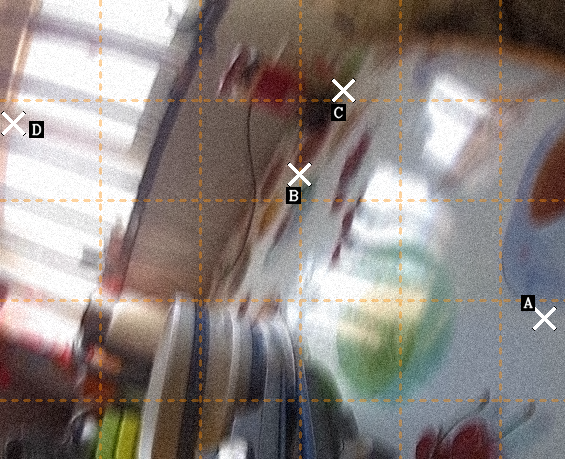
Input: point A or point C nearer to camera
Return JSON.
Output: {"answer": "point A"}
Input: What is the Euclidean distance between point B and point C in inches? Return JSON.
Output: {"answer_in": 4.7}
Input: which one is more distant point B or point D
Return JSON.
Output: {"answer": "point D"}
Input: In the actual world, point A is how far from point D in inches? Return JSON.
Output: {"answer_in": 39.6}
